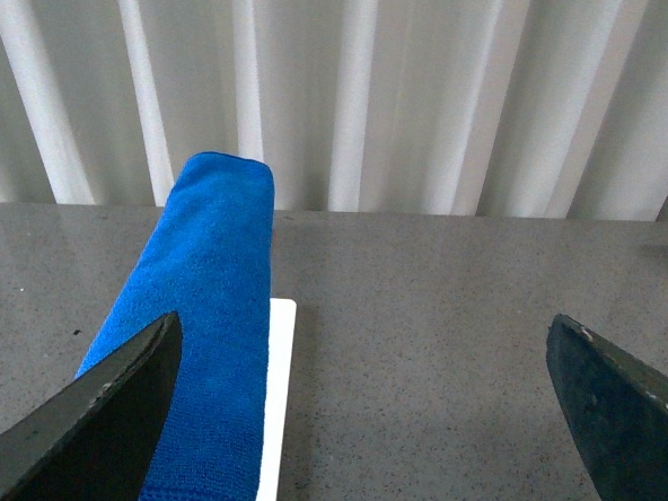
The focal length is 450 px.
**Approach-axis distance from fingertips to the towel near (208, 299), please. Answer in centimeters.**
13.1 centimetres.

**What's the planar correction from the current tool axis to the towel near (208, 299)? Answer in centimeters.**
Left 7.3 centimetres, then down 9.3 centimetres.

